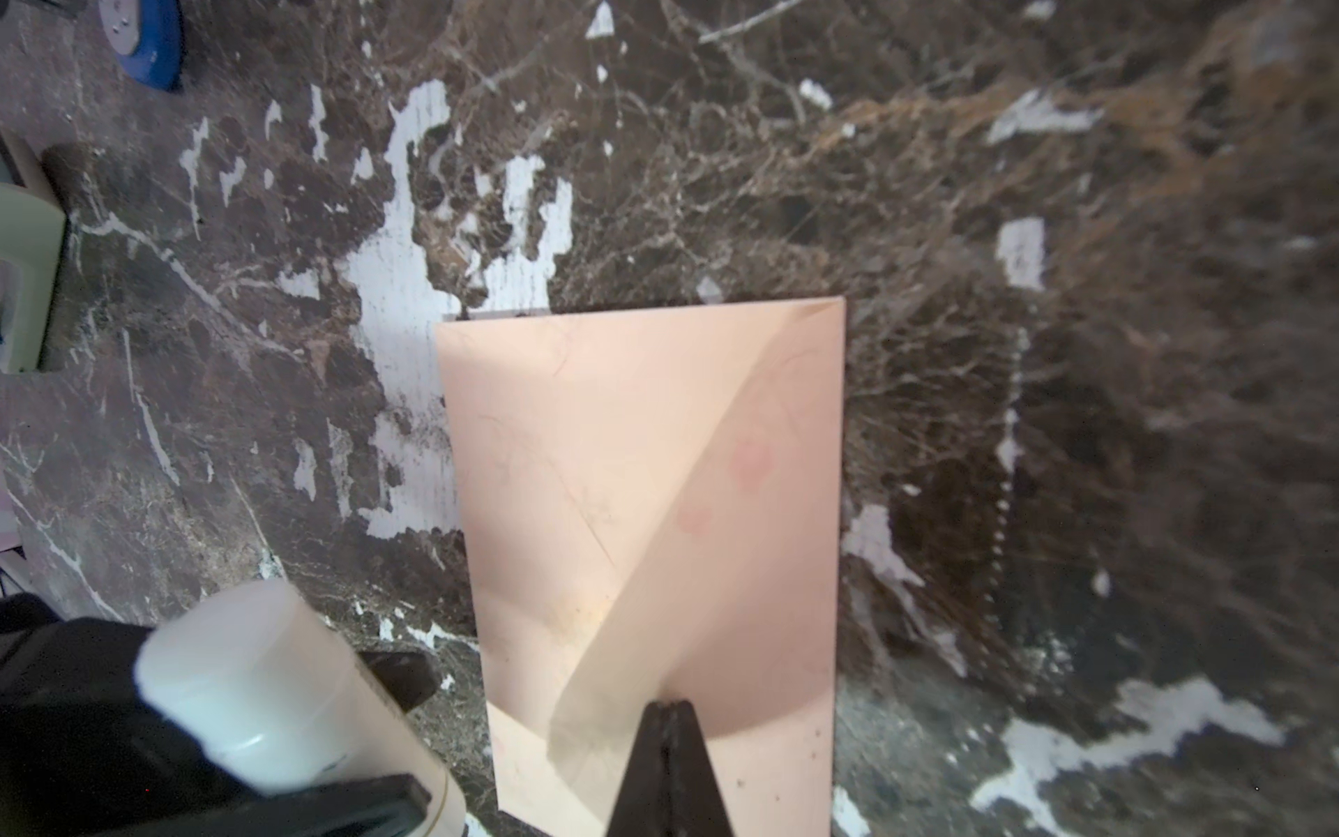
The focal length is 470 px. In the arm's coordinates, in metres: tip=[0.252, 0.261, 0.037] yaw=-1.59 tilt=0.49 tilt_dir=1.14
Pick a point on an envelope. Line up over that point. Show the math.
Envelope: at (648, 431)
Going straight down, the gripper lands at: (704, 611)
Gap right in the image ≈ -0.016 m
Gap up in the image ≈ 0.041 m
Image right, in the arm's axes = (cos(yaw), sin(yaw)) = (cos(-1.59), sin(-1.59)) = (-0.019, -1.000)
Image up, in the arm's axes = (-sin(yaw), cos(yaw)) = (1.000, -0.019)
Move = gap right × image right + gap up × image up = -0.016 × (-0.019, -1.000) + 0.041 × (1.000, -0.019) = (0.041, 0.015) m
Target = tip + move = (0.252, 0.261) + (0.041, 0.015) = (0.293, 0.276) m
Length of the move = √(0.041² + 0.015²) = 0.044 m
Already lined up (within 0.02 m)? 0.044 ≥ 0.02, so no
